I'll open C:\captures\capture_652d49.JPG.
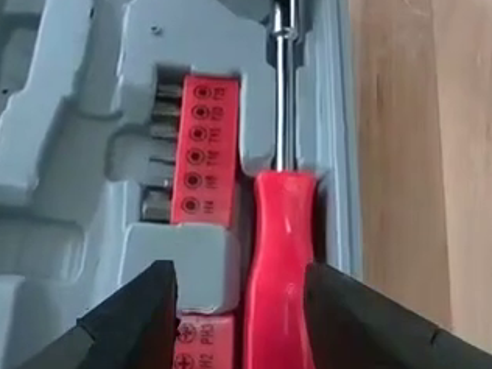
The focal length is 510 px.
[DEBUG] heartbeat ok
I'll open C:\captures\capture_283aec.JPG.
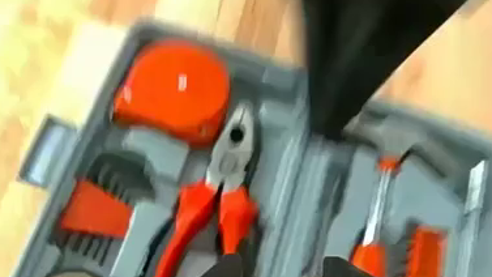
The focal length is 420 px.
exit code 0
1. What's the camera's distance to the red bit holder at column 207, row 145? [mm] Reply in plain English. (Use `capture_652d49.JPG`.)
I'd say 142 mm.
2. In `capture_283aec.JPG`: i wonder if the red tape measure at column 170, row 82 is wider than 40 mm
Yes
